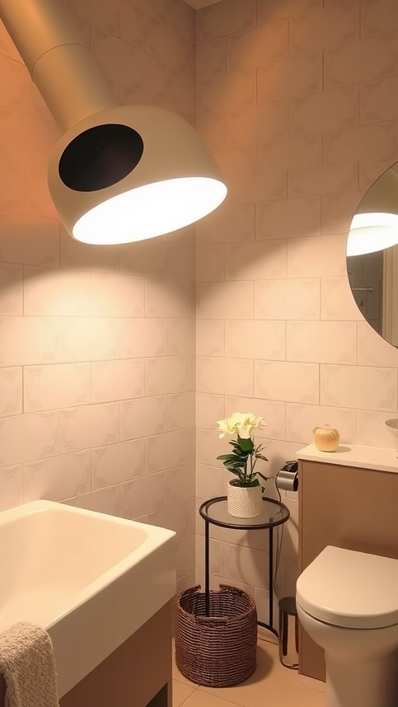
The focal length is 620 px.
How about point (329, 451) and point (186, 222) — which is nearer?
point (186, 222)

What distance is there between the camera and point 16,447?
210 cm

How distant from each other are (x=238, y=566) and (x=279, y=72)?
222 cm

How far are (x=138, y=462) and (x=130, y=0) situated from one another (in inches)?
76.0

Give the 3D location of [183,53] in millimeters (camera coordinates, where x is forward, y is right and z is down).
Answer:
(2841, -73, -1387)

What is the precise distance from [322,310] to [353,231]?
0.34 m

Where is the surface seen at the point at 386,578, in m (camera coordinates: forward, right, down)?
(2.13, 0.64, 0.76)

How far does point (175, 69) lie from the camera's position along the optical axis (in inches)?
110

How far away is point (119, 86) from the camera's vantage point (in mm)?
2496

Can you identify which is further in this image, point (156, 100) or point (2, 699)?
point (156, 100)

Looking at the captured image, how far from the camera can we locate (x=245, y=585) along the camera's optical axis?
9.43 ft

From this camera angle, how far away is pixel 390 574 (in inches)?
84.9

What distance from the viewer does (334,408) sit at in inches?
102

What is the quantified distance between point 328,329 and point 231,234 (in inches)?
25.4

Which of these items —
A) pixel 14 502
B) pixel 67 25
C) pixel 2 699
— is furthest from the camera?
pixel 14 502

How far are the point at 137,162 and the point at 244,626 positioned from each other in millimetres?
1925

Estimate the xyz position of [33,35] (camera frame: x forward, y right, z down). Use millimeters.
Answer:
(1522, -413, -793)

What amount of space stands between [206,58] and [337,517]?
2.13m

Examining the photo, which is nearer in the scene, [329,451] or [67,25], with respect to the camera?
[67,25]

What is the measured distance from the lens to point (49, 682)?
1254 mm

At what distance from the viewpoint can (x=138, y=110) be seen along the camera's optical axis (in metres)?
1.29

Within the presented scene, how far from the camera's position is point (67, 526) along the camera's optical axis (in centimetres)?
200

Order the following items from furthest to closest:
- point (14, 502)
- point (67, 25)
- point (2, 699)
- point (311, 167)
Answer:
point (311, 167) → point (14, 502) → point (67, 25) → point (2, 699)
